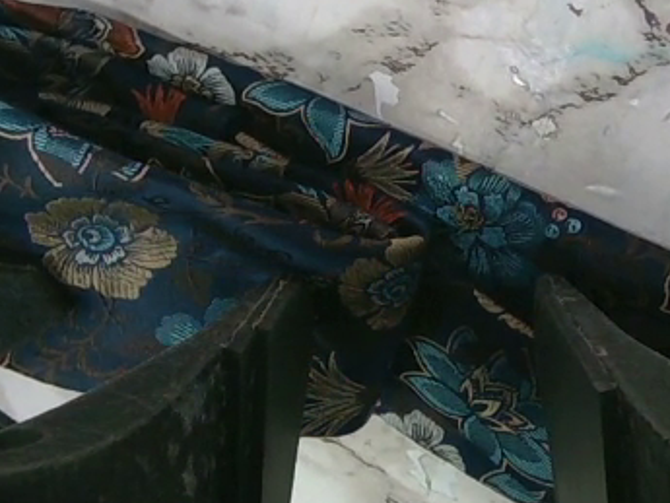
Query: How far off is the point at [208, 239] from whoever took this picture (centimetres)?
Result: Around 14.6 cm.
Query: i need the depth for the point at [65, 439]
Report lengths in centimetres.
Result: Around 7.8 cm.
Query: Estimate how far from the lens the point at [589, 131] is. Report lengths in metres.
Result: Around 0.134 m.
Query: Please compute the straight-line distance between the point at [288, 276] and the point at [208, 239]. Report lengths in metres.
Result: Around 0.016 m.
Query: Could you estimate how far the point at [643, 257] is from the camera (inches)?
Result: Around 5.2 in.
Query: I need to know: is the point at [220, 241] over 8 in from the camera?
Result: No.
